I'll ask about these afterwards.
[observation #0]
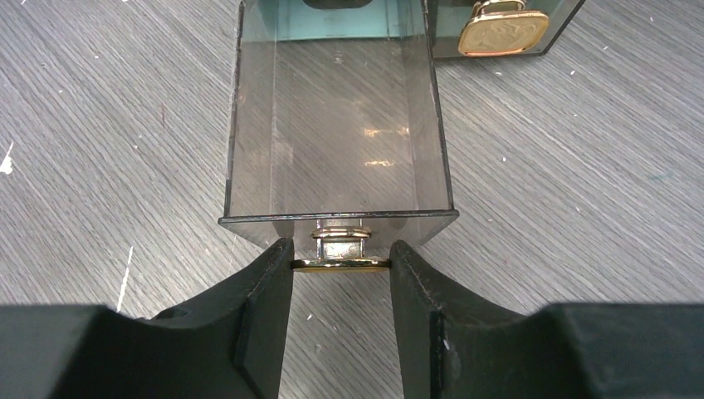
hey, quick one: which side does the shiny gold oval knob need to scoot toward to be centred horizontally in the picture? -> left
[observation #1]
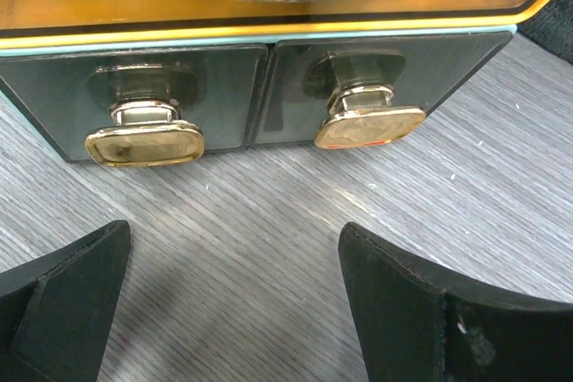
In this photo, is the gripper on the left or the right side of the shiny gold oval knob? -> right
